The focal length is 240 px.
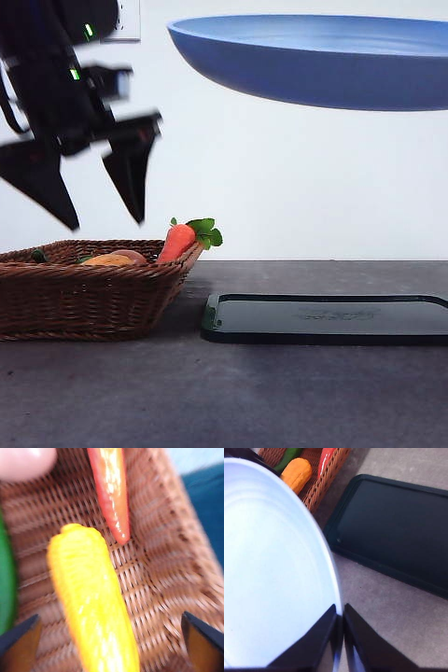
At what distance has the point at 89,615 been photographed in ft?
0.54

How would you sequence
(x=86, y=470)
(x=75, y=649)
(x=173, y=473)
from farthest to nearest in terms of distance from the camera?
(x=86, y=470)
(x=75, y=649)
(x=173, y=473)

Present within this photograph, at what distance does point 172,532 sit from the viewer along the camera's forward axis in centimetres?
18.4

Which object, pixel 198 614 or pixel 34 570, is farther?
pixel 34 570

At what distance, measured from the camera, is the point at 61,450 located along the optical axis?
0.747 ft

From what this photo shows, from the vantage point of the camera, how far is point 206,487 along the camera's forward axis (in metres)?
0.24

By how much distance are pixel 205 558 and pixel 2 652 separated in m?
0.14

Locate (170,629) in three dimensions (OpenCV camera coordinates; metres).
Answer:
(0.052, 0.061, 0.210)

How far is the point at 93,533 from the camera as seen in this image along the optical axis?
0.18 meters

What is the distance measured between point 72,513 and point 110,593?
9.3 cm

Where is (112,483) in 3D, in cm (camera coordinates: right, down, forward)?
(0.1, -6.2, 19.3)

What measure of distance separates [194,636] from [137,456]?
149 mm

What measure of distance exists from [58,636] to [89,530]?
0.10m

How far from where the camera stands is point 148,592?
8.54 inches

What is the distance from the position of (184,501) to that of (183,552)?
0.126 feet

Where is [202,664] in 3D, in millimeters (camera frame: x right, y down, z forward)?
(37, 43, 99)

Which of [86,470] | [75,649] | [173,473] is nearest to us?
[173,473]

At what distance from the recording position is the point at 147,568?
0.709ft

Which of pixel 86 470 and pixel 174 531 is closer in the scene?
pixel 174 531

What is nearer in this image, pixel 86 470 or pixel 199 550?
pixel 199 550

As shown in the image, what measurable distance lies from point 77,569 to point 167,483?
9.2cm

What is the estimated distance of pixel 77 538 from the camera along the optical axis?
172 millimetres

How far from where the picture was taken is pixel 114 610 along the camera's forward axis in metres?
0.17
